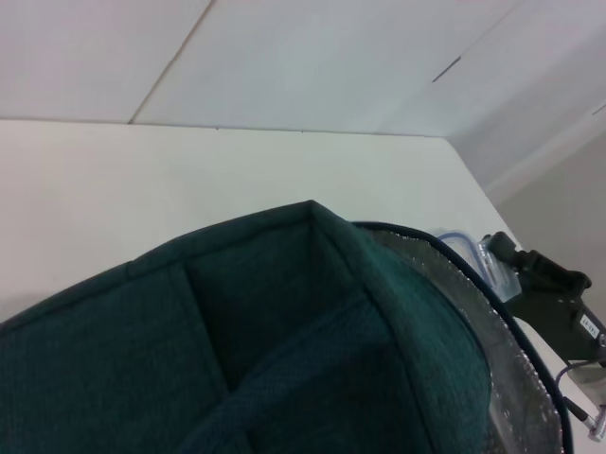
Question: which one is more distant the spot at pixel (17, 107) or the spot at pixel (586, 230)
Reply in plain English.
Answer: Comparing the spot at pixel (17, 107) with the spot at pixel (586, 230), the object at greater depth is the spot at pixel (586, 230).

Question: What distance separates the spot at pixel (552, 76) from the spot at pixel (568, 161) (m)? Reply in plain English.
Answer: distance from the spot at pixel (552, 76) to the spot at pixel (568, 161) is roughly 0.706 m

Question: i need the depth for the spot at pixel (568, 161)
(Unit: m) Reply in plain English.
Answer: The spot at pixel (568, 161) is at a depth of 1.539 m.

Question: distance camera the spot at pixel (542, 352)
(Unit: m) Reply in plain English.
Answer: Seen from the camera, the spot at pixel (542, 352) lies at a depth of 0.762 m.

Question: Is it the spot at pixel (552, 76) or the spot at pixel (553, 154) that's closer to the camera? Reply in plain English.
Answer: Of the spot at pixel (552, 76) and the spot at pixel (553, 154), the camera is closer to the spot at pixel (552, 76).

